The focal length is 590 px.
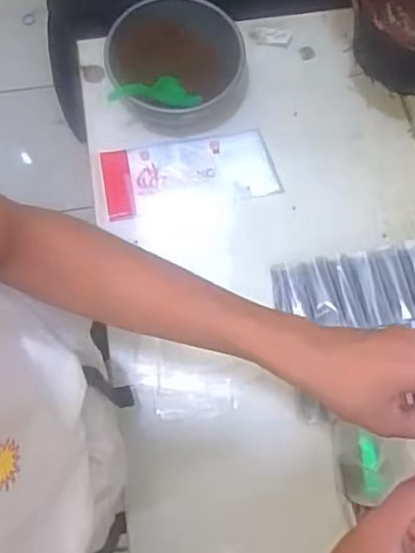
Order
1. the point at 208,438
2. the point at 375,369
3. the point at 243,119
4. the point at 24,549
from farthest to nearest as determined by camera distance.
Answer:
1. the point at 243,119
2. the point at 208,438
3. the point at 375,369
4. the point at 24,549

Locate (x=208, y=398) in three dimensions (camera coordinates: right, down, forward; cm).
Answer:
(0.0, 14.7, 78.3)

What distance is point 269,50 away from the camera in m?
0.912

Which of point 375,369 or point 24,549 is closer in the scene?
point 24,549

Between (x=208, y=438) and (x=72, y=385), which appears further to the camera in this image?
(x=208, y=438)

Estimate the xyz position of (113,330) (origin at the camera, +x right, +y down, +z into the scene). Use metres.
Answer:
(-0.125, 0.066, 0.798)

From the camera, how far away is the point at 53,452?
1.449ft

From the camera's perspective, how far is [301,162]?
884 millimetres

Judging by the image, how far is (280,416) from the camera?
0.776m

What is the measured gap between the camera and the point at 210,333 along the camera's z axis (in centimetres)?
45.8

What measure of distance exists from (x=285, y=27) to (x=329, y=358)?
0.656 m

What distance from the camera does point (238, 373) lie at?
31.09 inches

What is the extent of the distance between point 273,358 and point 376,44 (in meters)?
0.506

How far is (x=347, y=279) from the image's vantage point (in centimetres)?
78.6

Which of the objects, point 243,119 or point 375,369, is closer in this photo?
point 375,369

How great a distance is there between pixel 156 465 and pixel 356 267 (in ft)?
1.146

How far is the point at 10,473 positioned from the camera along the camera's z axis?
0.397m

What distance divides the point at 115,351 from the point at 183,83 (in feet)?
1.358

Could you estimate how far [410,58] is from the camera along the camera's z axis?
0.732 m

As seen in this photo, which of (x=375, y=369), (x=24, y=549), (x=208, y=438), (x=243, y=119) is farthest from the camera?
(x=243, y=119)

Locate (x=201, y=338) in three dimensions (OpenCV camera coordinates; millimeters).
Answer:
(-5, 44, 463)

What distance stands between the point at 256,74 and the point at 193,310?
566 mm

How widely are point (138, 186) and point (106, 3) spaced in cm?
30.9
